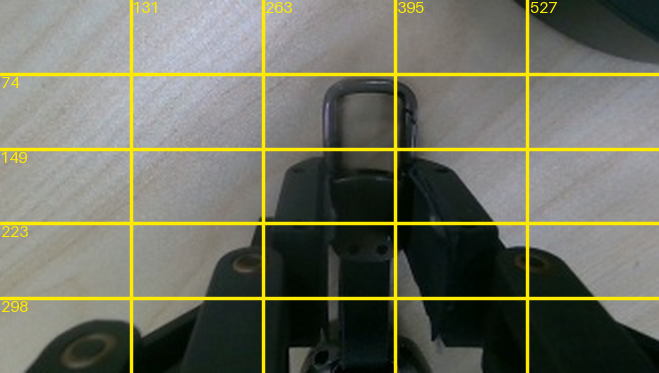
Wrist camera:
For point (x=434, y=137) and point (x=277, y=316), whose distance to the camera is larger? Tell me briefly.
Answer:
The farther one is point (x=434, y=137).
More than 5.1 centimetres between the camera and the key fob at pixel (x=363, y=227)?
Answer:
Yes.
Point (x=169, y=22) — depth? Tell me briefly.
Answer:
Approximately 9.3 centimetres.
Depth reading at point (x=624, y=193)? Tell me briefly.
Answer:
Its depth is about 10.9 centimetres.
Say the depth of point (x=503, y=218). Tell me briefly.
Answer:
Depth: 11.1 centimetres.
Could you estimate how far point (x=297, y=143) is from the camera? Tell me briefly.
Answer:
About 10.3 centimetres from the camera.
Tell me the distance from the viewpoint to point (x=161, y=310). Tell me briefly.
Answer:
Estimated at 12.0 centimetres.
